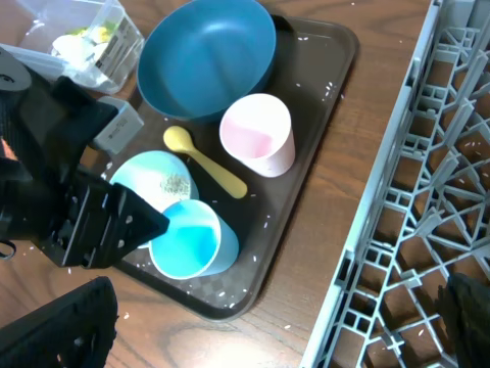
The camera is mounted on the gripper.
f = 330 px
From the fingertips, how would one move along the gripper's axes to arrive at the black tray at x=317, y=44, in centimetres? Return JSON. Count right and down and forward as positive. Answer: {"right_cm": 6.0, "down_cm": -5.5, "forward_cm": 42.6}
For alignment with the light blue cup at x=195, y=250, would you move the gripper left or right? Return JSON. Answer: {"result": "left"}
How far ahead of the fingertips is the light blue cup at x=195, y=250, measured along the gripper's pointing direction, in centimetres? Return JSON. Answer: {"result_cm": 23.5}
